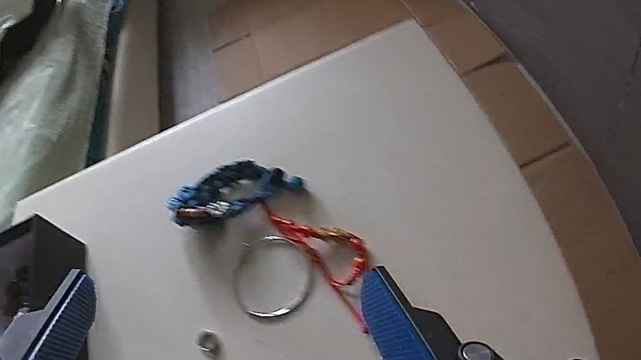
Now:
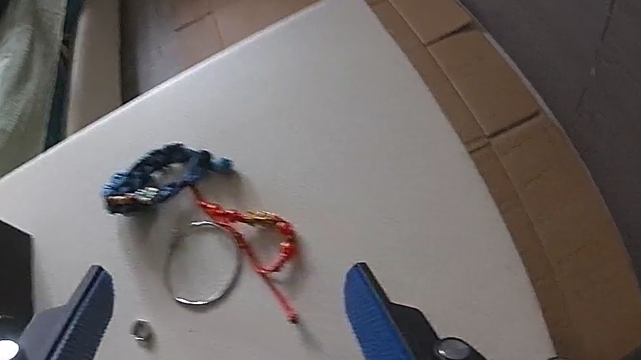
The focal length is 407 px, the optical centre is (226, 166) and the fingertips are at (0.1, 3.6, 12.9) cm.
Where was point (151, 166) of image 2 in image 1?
[220, 181]
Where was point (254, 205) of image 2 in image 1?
[326, 221]
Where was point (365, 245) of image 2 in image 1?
[433, 262]
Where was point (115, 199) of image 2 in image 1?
[186, 212]
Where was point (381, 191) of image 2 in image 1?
[447, 212]
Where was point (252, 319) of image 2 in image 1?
[324, 331]
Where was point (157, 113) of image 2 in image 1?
[223, 130]
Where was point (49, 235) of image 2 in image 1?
[104, 244]
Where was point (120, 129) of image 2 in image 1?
[185, 144]
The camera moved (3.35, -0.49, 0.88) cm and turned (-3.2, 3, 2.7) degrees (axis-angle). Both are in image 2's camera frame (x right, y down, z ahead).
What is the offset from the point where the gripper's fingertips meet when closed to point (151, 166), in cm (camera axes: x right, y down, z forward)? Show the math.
Same point in image 1: (220, 181)
Lens distortion: small
Corrected for the turn = (220, 181) rotated by (3.2, -3, -2.7) degrees = (199, 159)
Shift in x = 199 - 151 = 48 px
Pixels from centre = 199 - 226 = -27 px
Depth = (focal length * move right - pixels from centre * move ahead) / shift = (407 * 3.35 - (-27) * 0.88) / 48 = (1363.45 - (-23.76)) / 48 = 1387.21 / 48 = 28.9 cm
Right of the camera = (x - centre x) * depth / focal length = (151 - 226) * 28.9 / 407 = -5.3 cm
Down from the camera = (y - centre y) * depth / focal length = (166 - 166) * 28.9 / 407 = 0.0 cm
Offset = (right, down, depth) - fingertips = (-5.3, 0.0, 28.9) - (0.1, 3.6, 12.9) = (-5.4, -3.6, 16.0) cm
Between the fingers? no
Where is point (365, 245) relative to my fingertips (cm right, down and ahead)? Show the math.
Same point in image 1: (433, 262)
Lens distortion: too large to triangulate
Depth by eye: about 19.6 cm
Right of the camera: about 7.1 cm
Down from the camera: about 4.0 cm
Offset = (right, down, depth) - fingertips = (7.1, 4.0, 19.6) - (0.1, 3.6, 12.9) = (7.0, 0.4, 6.7) cm
Between the fingers? no
